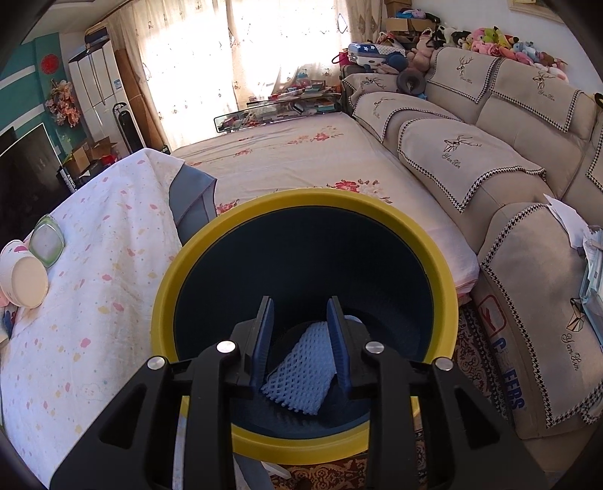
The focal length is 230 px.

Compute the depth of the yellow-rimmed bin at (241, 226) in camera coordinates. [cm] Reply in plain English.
The z-distance from the camera to the yellow-rimmed bin at (241, 226) is 23.1cm.
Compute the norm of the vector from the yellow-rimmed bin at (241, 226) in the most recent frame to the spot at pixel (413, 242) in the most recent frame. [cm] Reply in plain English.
The spot at pixel (413, 242) in the most recent frame lies at a distance from the yellow-rimmed bin at (241, 226) in the most recent frame of about 16.4cm.
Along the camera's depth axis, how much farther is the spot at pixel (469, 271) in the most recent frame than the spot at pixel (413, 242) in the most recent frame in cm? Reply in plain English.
The difference in camera distance, the spot at pixel (469, 271) in the most recent frame minus the spot at pixel (413, 242) in the most recent frame, is 45.9cm.
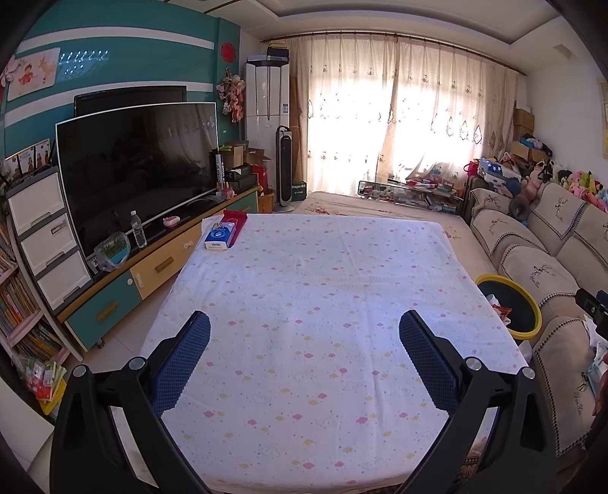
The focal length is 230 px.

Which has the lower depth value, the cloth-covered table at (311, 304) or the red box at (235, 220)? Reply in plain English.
Of the two, the cloth-covered table at (311, 304) and the red box at (235, 220), the one nearest the camera is the cloth-covered table.
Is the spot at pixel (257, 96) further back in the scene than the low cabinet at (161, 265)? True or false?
True
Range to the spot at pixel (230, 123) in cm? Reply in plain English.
The depth at the spot at pixel (230, 123) is 225.2cm.
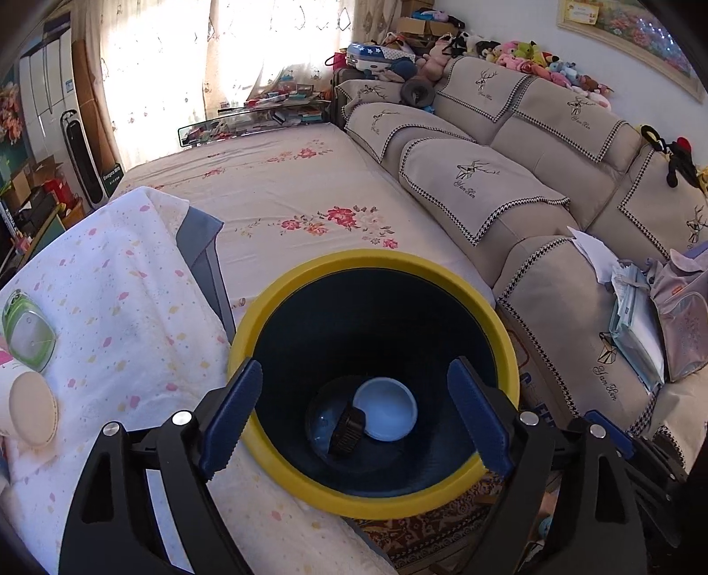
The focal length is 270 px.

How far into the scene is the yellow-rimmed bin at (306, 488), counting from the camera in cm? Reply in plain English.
The distance between the lens and the yellow-rimmed bin at (306, 488) is 13.5cm.
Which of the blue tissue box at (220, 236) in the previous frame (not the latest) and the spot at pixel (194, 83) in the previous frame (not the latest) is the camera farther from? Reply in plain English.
Of the blue tissue box at (220, 236) in the previous frame (not the latest) and the spot at pixel (194, 83) in the previous frame (not the latest), the one sitting further away is the spot at pixel (194, 83) in the previous frame (not the latest).
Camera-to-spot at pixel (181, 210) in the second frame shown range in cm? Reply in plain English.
The depth of the spot at pixel (181, 210) in the second frame shown is 165.3cm.
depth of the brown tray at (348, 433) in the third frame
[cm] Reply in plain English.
The depth at the brown tray at (348, 433) in the third frame is 26.9cm.
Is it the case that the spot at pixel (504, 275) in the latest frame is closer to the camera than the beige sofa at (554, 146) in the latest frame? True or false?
True
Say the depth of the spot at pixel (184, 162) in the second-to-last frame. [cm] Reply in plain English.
The spot at pixel (184, 162) in the second-to-last frame is at a depth of 164.6cm.
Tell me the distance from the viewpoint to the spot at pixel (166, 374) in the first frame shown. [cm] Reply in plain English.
From the lens, the spot at pixel (166, 374) in the first frame shown is about 6.1cm away.
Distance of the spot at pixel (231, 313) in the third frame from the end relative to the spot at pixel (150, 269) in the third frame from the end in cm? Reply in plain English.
The actual distance between the spot at pixel (150, 269) in the third frame from the end and the spot at pixel (231, 313) in the third frame from the end is close to 9.8cm.
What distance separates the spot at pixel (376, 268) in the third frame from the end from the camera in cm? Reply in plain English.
The spot at pixel (376, 268) in the third frame from the end is at a depth of 21.7cm.
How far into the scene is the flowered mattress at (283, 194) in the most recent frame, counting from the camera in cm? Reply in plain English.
The flowered mattress at (283, 194) in the most recent frame is at a depth of 120.0cm.
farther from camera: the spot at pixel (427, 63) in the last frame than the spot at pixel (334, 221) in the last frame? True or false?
True
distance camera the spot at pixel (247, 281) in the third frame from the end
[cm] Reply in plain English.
Looking through the camera, the spot at pixel (247, 281) in the third frame from the end is about 24.8cm away.
